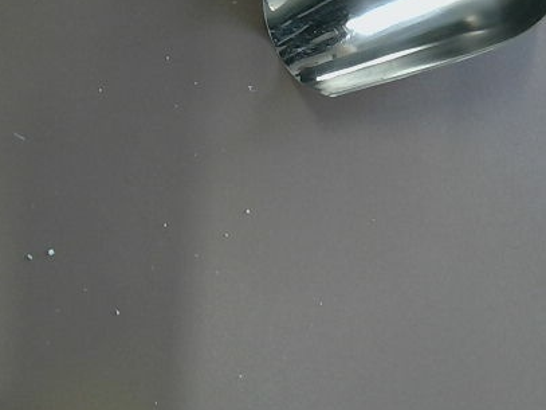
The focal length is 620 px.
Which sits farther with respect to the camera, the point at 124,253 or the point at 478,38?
the point at 124,253

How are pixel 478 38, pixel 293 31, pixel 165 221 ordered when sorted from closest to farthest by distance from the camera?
pixel 478 38, pixel 293 31, pixel 165 221

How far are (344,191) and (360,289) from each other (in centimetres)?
5.3

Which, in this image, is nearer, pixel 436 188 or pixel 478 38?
pixel 478 38

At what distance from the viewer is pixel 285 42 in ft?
1.008

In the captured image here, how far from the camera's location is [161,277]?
0.331 meters

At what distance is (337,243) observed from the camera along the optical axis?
326 millimetres

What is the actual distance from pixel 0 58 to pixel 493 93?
252mm

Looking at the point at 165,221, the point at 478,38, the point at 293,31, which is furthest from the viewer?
the point at 165,221

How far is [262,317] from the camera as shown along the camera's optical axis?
1.089 ft

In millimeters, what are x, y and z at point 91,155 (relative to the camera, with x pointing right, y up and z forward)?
(-92, 26, 324)

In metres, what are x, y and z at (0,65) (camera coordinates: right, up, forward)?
(-0.137, 0.071, 0.320)

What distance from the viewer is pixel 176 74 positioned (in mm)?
317

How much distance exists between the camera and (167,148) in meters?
0.322

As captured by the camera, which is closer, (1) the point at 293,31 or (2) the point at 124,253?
(1) the point at 293,31

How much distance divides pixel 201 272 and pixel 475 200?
0.487 ft

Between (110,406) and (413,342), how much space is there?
164 millimetres

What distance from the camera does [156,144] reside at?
0.322m

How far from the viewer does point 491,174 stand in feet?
1.045

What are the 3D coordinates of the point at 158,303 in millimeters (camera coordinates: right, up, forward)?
(-59, -51, 333)

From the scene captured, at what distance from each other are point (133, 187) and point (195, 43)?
80mm

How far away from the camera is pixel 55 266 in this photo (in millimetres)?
332

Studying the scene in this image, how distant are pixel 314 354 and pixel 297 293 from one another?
0.112 feet
